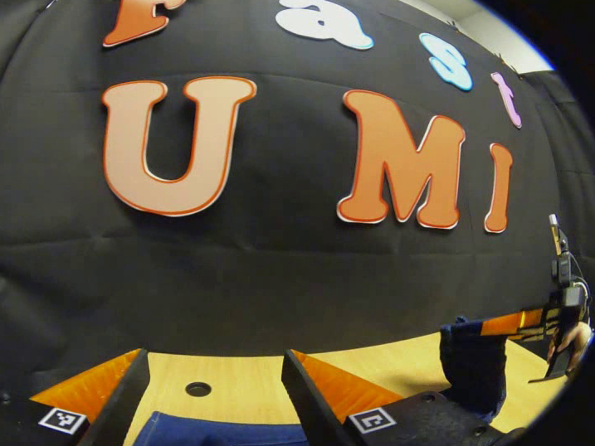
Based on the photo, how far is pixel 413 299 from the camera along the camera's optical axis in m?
0.690

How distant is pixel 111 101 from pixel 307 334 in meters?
0.789

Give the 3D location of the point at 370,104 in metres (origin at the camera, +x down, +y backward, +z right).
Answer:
(-0.296, -0.534, 0.184)

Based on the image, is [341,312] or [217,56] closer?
[217,56]

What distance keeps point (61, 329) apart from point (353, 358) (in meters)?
0.773

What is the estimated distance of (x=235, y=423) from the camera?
0.352 metres

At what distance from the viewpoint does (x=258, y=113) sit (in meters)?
0.485

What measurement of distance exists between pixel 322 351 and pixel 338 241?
35.7 centimetres

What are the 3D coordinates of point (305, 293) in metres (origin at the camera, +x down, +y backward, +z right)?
(0.181, -0.589, 0.025)

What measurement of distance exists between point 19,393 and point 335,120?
3.387ft

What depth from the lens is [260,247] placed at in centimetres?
53.7

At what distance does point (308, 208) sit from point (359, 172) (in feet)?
0.474

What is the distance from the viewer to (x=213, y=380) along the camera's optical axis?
47.9cm

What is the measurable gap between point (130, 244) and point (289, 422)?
1.777ft

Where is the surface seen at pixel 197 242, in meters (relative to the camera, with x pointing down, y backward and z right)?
(0.044, -0.508, -0.202)

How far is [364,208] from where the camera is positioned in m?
0.567

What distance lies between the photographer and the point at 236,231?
0.518m

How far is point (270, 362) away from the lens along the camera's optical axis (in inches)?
23.41

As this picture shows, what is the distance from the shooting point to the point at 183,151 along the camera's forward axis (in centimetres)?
47.1
